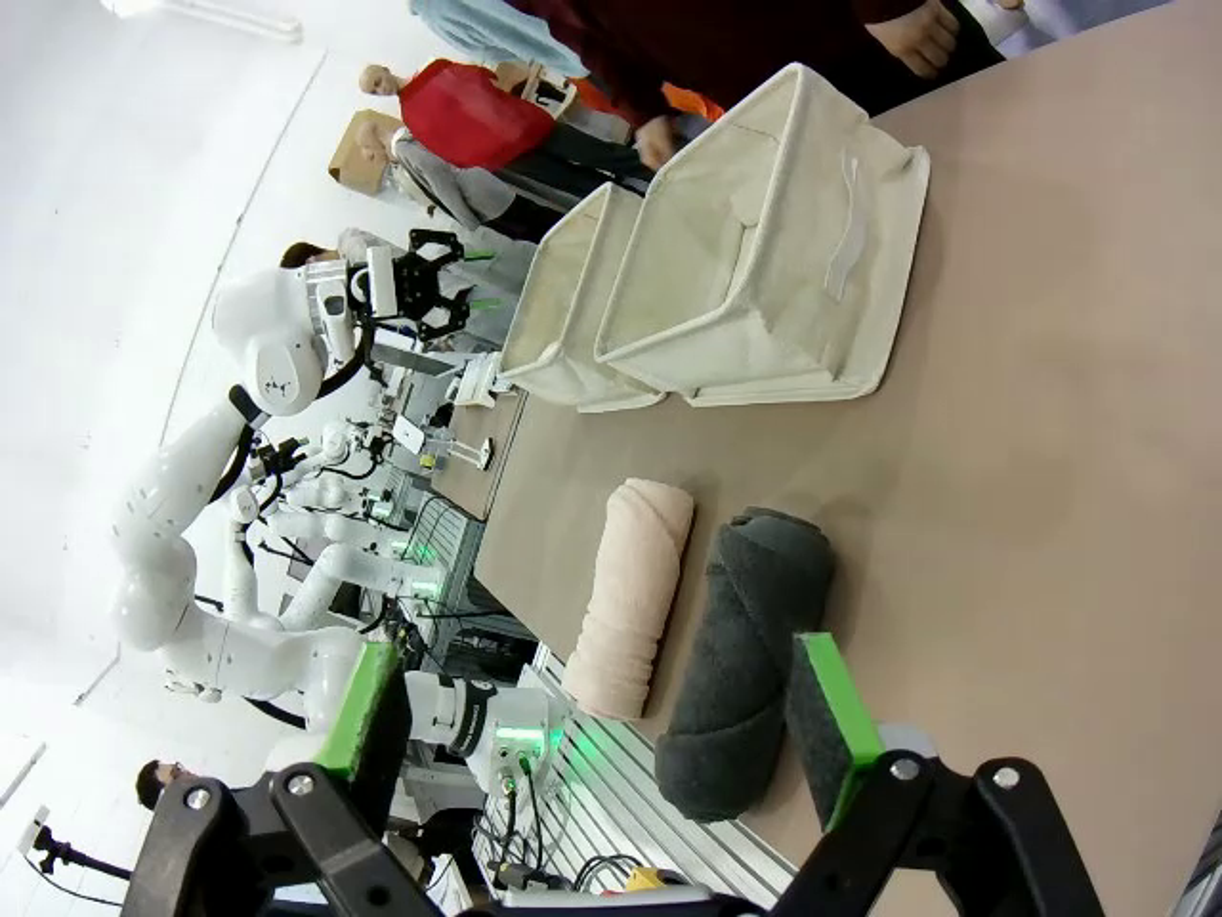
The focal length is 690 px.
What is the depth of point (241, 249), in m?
4.085
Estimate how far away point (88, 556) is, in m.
3.804
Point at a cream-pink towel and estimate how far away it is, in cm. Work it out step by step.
Pixel: (631, 598)
Edge pixels: (599, 715), (658, 483)
Size in the image = sqrt((658 - 599)**2 + (715 - 483)**2) = 239 px
Physical size ~ 21.2 cm
Depth = focal length * physical size / size in the image = 690 * 21.2 / 239 = 61.2 cm
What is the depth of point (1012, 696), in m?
0.299
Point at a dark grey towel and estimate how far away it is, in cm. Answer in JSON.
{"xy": [751, 660], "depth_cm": 41.5}
